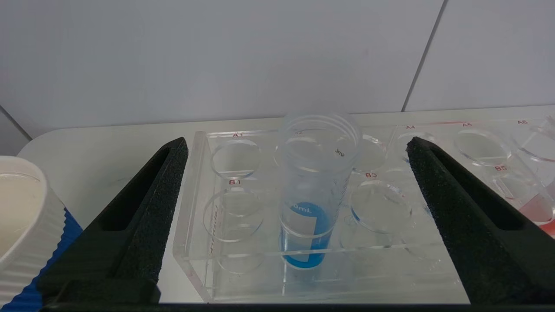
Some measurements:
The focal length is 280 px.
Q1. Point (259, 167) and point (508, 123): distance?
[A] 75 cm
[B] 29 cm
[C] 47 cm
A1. [B] 29 cm

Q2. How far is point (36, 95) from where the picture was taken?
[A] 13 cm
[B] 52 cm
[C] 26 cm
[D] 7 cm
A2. [C] 26 cm

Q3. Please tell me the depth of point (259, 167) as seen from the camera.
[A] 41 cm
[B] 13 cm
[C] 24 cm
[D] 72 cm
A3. [C] 24 cm

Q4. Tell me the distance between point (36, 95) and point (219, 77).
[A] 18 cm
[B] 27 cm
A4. [A] 18 cm

